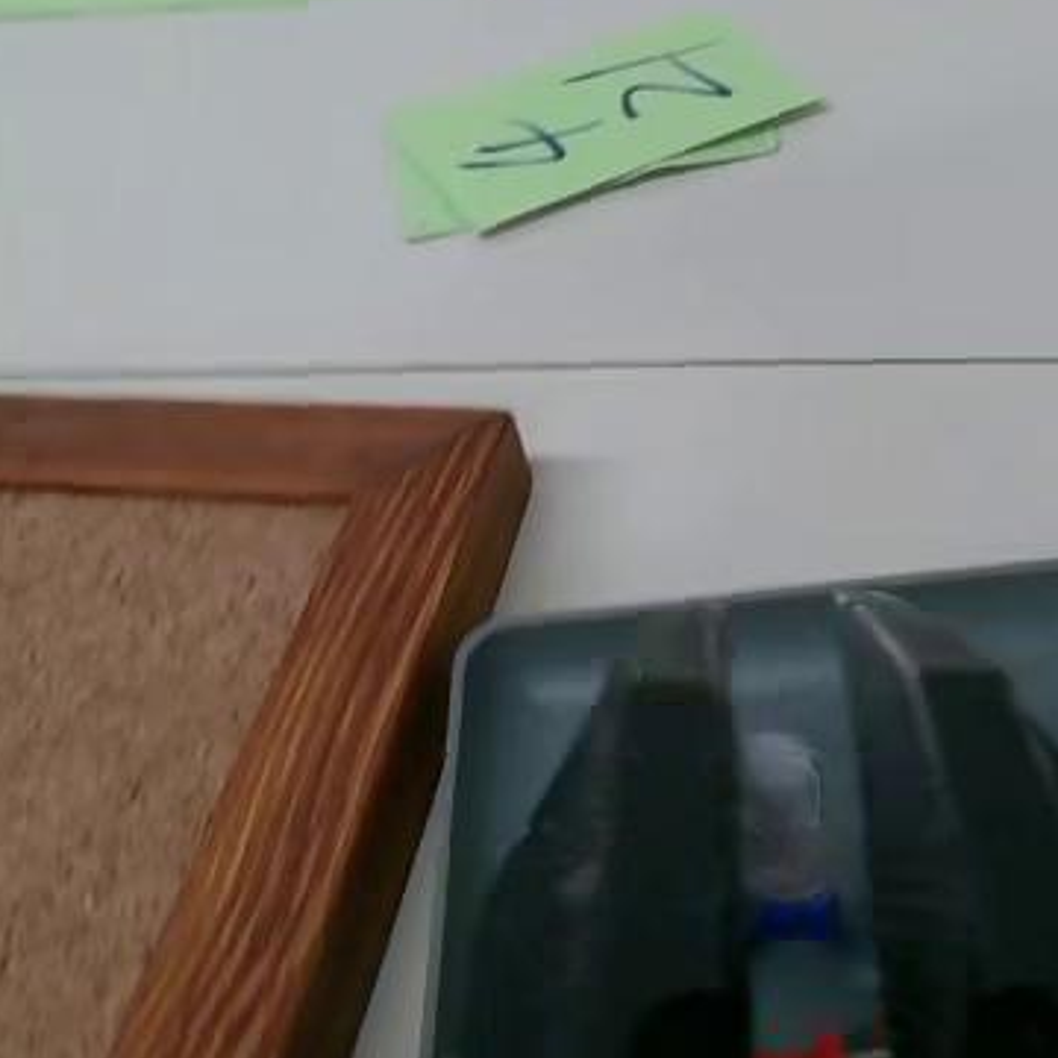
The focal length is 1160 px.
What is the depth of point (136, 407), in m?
0.18
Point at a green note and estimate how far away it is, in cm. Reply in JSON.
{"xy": [530, 142], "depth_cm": 24.3}
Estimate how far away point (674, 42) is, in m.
0.27
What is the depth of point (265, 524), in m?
0.16
